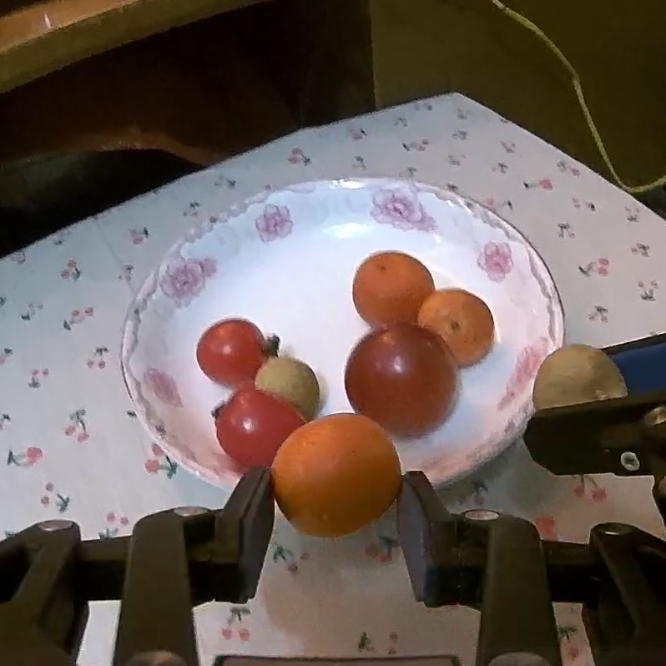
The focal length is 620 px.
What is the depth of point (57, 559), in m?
0.083
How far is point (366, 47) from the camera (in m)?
0.408
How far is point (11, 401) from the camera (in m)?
0.276
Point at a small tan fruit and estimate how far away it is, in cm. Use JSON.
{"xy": [289, 385], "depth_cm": 23.6}
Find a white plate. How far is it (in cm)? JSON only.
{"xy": [330, 210], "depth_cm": 31.5}
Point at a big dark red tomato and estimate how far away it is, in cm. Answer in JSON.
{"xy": [401, 377], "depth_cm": 22.0}
